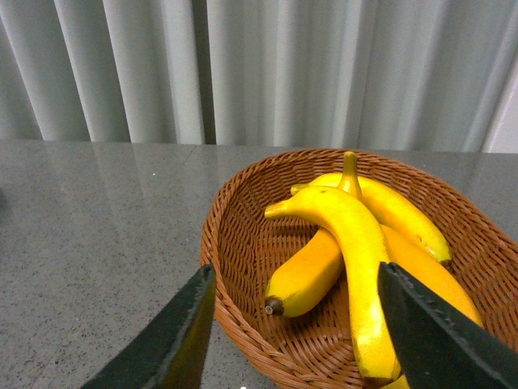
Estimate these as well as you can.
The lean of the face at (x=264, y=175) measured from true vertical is 14°.
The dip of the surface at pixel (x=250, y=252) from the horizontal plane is 50°.
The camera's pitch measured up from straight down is 61°.
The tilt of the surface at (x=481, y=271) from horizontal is 65°.
